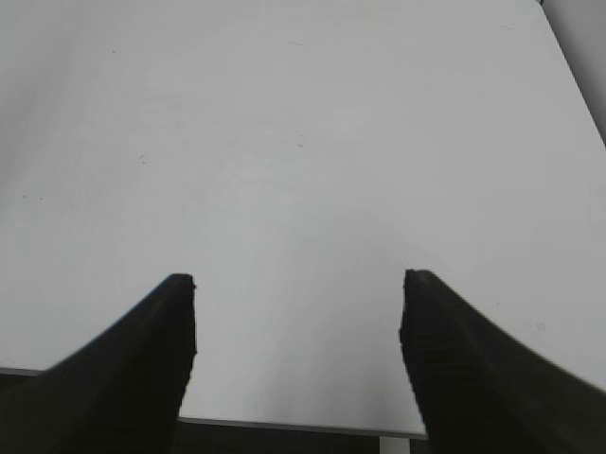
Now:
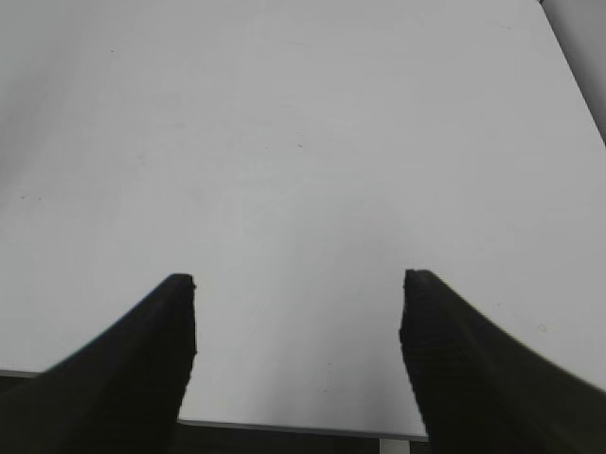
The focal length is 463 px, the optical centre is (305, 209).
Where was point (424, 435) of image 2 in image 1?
[424, 434]
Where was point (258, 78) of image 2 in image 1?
[258, 79]
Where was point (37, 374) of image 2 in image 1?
[39, 372]
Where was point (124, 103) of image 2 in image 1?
[125, 103]
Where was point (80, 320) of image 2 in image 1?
[81, 319]
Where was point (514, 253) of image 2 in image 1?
[513, 253]
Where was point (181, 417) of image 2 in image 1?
[182, 415]
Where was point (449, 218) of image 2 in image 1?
[449, 219]
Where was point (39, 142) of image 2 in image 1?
[40, 141]
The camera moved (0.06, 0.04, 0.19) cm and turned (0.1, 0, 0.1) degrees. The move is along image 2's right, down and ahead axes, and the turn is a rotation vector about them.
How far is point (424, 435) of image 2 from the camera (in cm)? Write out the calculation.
Same point in image 1: (424, 434)
Lens distortion: small
Corrected for the turn = (424, 434) rotated by (-0.1, 0, -0.1) degrees = (424, 435)
Parallax in x = 424 − 424 = 0 px, too small to triangulate
Estimated depth ≈ 30.2 cm
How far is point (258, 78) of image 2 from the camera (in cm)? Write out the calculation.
Same point in image 1: (258, 79)
Lens distortion: small
Corrected for the turn = (258, 79) rotated by (-0.1, 0, -0.1) degrees = (258, 80)
Parallax in y = 80 − 78 = 2 px, too small to triangulate
Estimated depth ≈ 50.3 cm
